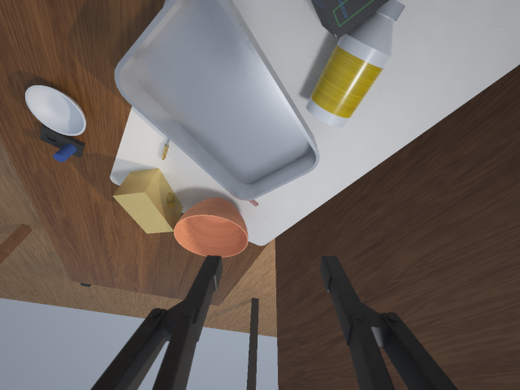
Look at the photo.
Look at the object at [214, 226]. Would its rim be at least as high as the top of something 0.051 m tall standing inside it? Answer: Yes.
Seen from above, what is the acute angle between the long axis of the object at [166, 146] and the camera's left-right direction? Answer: 61 deg.
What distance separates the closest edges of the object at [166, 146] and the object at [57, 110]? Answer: 0.122 m.
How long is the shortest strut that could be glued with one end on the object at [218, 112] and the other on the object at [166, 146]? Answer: 0.031 m.
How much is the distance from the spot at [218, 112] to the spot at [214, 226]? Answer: 0.300 m.
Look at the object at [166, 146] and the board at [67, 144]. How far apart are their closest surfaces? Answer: 0.142 m.
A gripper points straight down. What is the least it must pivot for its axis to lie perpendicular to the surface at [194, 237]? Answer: 70 deg.
